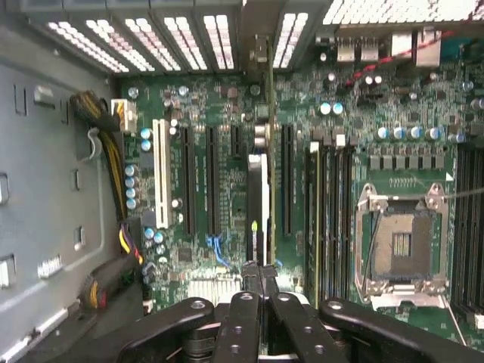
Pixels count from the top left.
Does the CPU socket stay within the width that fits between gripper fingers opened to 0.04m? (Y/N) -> N
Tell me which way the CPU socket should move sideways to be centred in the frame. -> left
